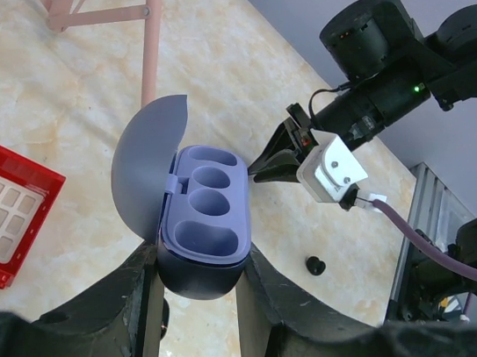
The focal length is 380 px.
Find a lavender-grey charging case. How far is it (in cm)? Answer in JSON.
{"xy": [180, 192], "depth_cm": 12.2}
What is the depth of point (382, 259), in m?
0.577
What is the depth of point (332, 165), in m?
0.328
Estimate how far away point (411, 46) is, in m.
0.345
